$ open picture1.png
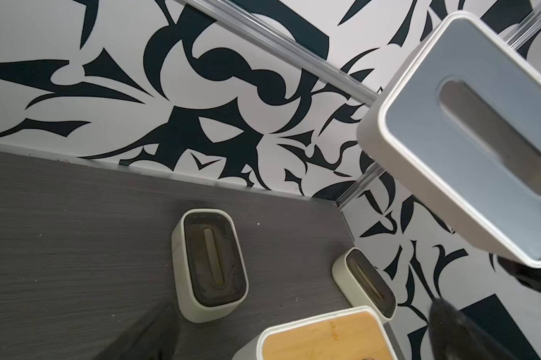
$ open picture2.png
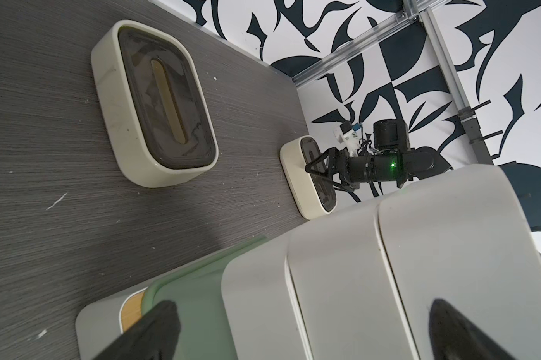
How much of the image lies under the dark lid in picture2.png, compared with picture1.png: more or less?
More.
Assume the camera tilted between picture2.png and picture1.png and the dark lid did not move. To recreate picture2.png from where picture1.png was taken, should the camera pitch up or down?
Down.
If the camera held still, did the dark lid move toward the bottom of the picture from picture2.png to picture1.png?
Yes.
